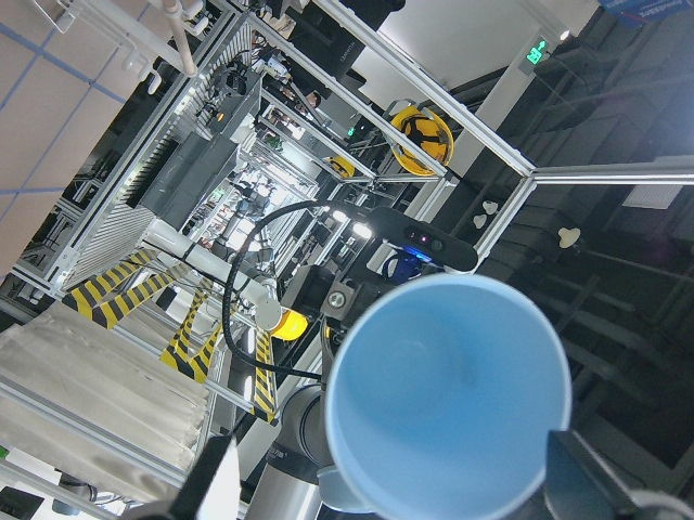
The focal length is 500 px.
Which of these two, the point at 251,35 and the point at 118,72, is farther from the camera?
the point at 251,35

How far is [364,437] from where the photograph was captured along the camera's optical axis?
0.216 meters

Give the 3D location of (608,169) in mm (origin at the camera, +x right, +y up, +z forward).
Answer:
(570, 204, 1107)

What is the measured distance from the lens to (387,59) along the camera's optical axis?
119.1cm

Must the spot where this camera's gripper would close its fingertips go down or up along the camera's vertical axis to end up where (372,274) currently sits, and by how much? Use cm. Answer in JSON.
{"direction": "up", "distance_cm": 4.8}

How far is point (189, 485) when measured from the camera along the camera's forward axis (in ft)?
0.383

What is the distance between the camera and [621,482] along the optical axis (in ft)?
0.377

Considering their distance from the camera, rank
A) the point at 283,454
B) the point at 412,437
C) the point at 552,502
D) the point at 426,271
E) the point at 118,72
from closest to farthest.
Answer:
the point at 552,502, the point at 412,437, the point at 426,271, the point at 283,454, the point at 118,72

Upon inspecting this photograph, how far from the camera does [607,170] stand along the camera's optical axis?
1105mm

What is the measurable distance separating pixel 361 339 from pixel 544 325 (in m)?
0.087

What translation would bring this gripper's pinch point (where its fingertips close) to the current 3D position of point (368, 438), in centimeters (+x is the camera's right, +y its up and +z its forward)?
(-0.5, -1.9, 5.7)

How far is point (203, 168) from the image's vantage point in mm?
2038

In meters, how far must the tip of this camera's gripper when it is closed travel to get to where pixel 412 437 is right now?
0.069

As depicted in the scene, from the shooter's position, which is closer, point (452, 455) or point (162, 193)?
point (452, 455)

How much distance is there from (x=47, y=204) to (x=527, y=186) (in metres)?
1.144

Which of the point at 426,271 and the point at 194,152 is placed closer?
the point at 426,271

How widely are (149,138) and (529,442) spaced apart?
1.756 meters

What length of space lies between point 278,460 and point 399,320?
1.300ft

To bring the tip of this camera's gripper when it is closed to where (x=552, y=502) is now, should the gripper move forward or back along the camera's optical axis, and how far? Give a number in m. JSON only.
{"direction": "back", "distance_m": 0.018}

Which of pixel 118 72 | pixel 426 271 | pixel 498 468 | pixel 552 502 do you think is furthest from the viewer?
pixel 118 72

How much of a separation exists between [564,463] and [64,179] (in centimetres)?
120.5

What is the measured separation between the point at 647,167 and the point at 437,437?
40.78 inches

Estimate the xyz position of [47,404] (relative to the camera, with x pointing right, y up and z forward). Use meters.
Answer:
(-0.778, -0.367, 1.288)

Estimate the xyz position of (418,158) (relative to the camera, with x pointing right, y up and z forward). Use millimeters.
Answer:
(250, 380, 1848)

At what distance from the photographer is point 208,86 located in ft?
6.206

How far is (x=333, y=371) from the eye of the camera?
0.193 metres

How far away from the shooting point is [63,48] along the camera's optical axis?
2.409 feet
